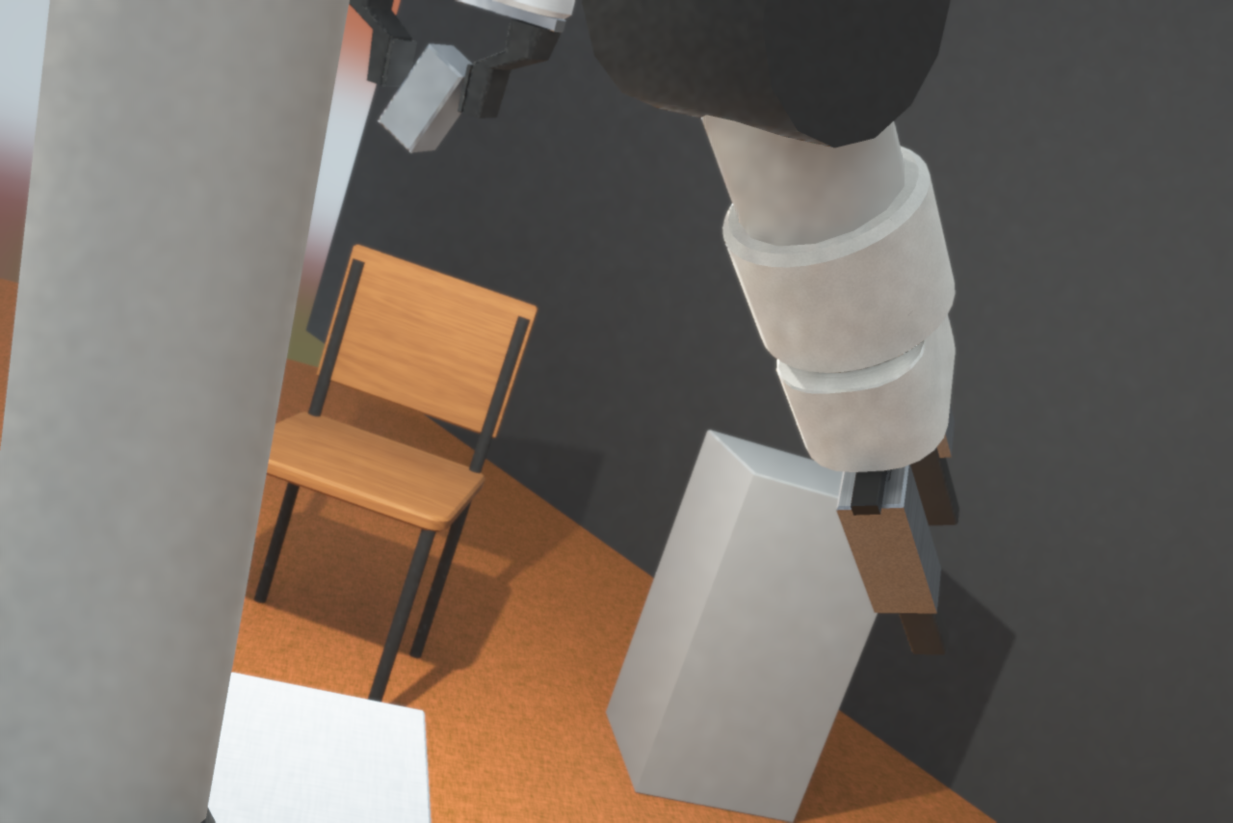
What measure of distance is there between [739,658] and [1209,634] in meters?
1.063

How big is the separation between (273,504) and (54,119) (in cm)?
303.6

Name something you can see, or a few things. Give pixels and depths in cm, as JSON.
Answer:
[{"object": "block", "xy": [427, 99], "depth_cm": 54.4}]

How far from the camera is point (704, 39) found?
0.296 metres

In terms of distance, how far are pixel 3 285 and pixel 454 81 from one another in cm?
460.9

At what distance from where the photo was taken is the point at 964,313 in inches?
113.87

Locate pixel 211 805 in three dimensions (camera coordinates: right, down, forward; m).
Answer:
(-0.194, 0.188, 0.520)

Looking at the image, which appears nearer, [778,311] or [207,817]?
[207,817]

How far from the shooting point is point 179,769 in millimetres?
259

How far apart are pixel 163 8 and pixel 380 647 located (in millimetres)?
2399

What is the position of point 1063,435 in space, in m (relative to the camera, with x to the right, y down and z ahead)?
(1.096, 0.058, 2.660)

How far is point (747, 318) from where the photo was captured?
3440mm

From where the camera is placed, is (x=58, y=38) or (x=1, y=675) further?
(x=1, y=675)

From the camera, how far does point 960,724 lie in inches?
108.79

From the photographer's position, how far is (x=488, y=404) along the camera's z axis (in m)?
2.384

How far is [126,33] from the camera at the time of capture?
0.203 metres

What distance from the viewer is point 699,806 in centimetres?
226.5

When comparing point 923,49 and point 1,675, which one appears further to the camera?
point 923,49
